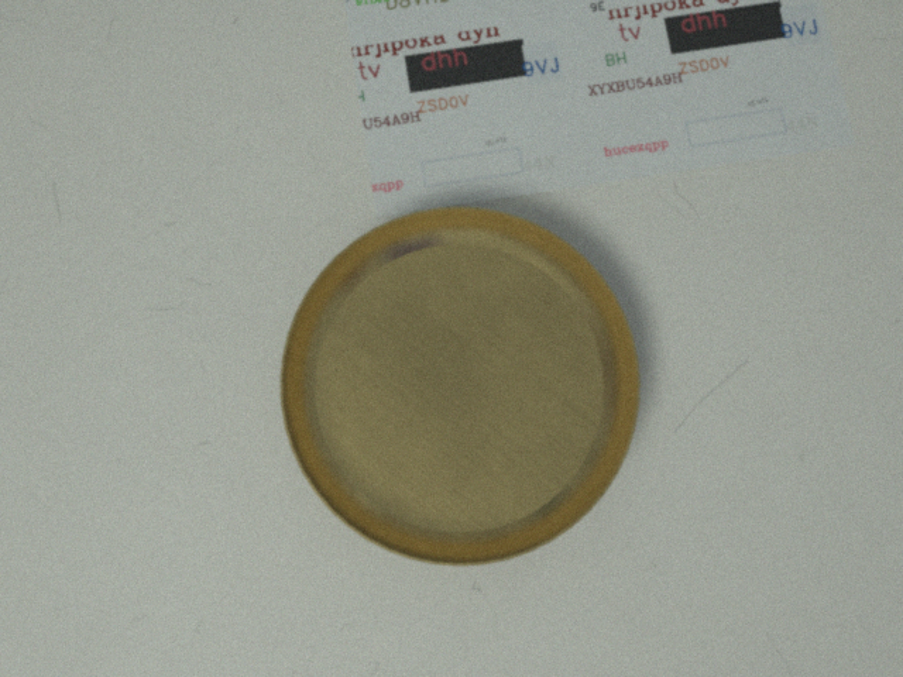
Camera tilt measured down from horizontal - 82 degrees
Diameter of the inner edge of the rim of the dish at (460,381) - 137 mm
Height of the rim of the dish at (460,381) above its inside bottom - 19 mm
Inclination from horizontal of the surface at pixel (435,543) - 51 degrees
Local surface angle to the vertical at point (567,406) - 90 degrees
